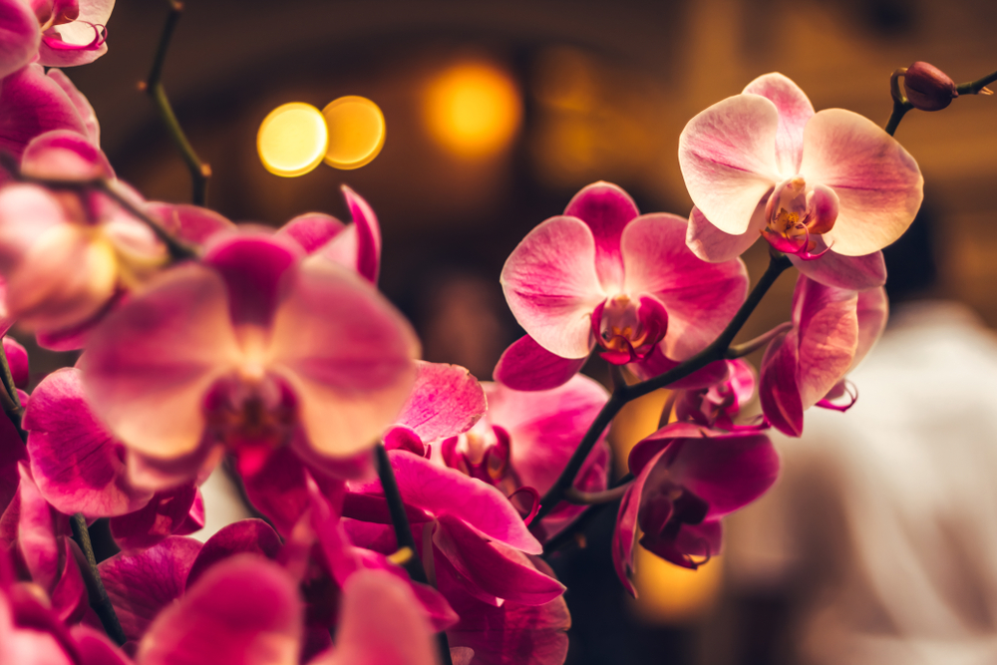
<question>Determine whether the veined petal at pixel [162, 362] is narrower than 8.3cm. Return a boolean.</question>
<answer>true</answer>
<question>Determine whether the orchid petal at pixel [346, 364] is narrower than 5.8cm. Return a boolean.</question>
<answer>true</answer>
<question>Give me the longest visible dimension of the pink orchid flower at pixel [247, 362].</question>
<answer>9.1cm</answer>
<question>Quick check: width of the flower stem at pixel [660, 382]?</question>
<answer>0.4cm</answer>
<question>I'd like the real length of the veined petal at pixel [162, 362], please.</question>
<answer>5.2cm</answer>
